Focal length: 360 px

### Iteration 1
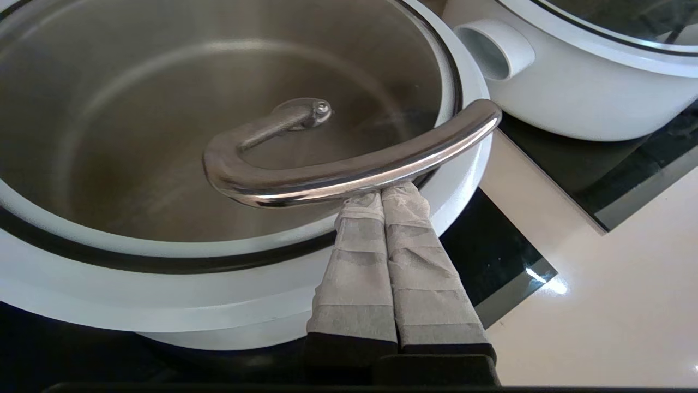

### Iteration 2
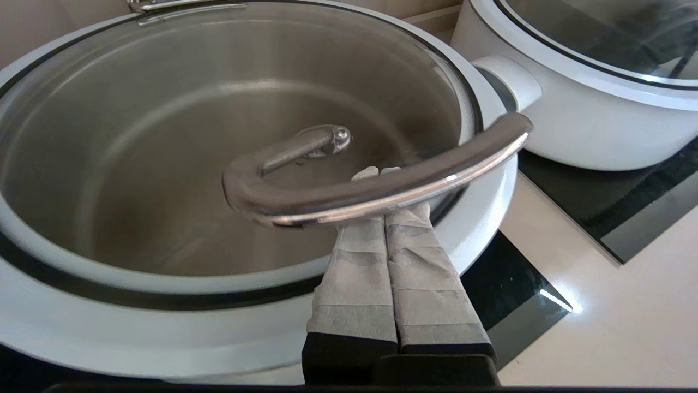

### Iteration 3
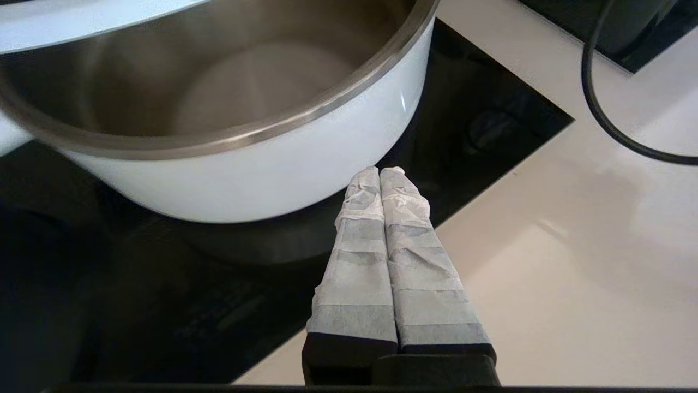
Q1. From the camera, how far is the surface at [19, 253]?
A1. Around 29 cm

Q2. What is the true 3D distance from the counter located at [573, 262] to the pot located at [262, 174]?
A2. Around 23 cm

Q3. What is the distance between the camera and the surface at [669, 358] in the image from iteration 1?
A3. Around 30 cm

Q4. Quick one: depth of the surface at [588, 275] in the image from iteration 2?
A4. Around 34 cm

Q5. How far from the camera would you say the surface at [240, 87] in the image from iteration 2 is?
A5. Around 37 cm

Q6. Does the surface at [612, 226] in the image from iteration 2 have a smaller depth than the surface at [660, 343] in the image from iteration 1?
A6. No

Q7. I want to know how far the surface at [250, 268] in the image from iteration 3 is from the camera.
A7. Around 28 cm

